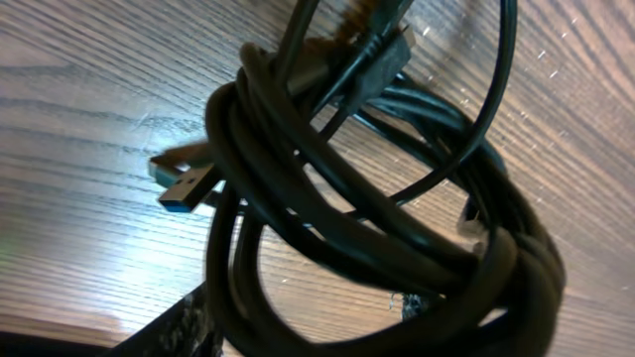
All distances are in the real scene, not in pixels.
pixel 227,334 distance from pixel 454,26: 13.1 centimeters
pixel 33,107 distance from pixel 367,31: 13.4 centimeters
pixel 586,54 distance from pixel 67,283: 29.4 centimeters
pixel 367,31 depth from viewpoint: 11.0 centimeters
